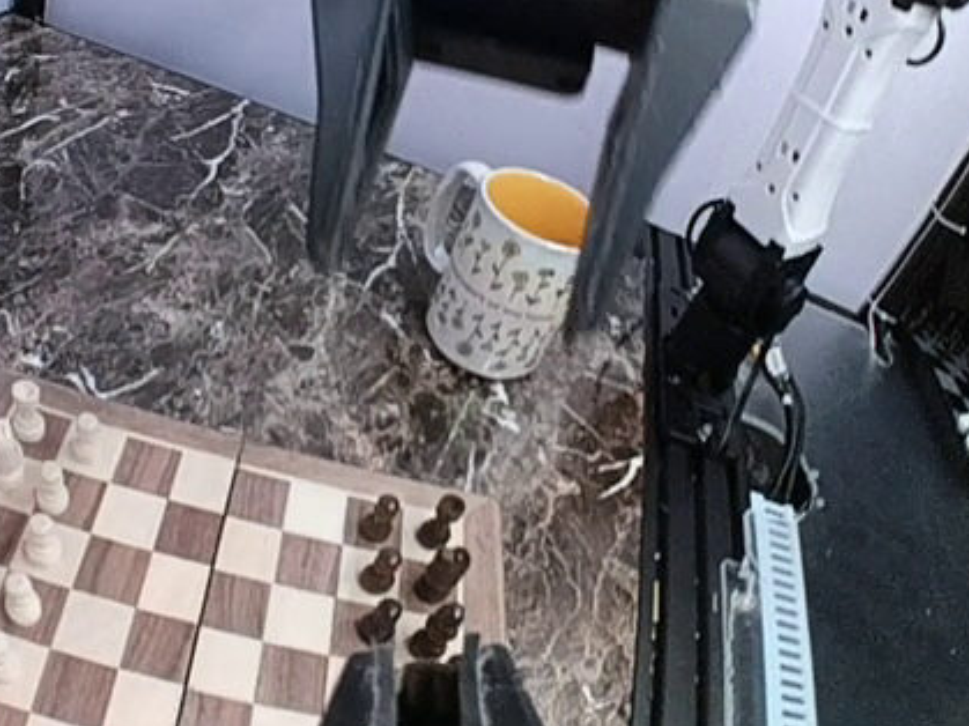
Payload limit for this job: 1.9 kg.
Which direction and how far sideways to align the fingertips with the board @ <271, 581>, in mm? The side offset from the fingertips to the board @ <271, 581> works out to 67 mm to the left.
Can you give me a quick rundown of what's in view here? A chessboard with light and dark pieces sits on a dark, marbled surface, with a white mug with an orange inside standing beyond it. Gripper parts reach in from the top and bottom edges. On the right there are black rails, a white arm-like part with a black joint, and some cables.
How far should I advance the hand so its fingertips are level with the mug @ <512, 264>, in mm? The mug @ <512, 264> lies ahead of the gripper tips, along the gripper axis, by 373 mm.
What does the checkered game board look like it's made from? Wood, by the look of it
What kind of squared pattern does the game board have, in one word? Checkered
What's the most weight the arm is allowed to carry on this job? 1.9 kg
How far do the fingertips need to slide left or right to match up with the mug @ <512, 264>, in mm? Seen from the wrist camera, the mug @ <512, 264> is offset from the fingertips by 56 mm to the right.
